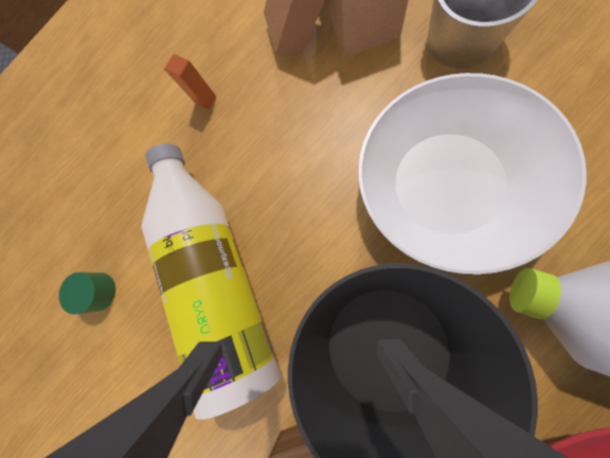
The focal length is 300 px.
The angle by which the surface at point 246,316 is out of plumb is 25°.
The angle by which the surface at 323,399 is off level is 77°.
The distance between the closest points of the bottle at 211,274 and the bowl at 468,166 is 10.7 centimeters.
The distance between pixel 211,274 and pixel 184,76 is 17.1 centimeters.
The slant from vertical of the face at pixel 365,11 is 0°.
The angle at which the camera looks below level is 78°.
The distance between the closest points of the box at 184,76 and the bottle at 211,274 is 5.4 centimeters.
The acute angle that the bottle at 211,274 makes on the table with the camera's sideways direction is 68°.
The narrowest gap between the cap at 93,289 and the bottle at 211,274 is 7.1 centimeters.
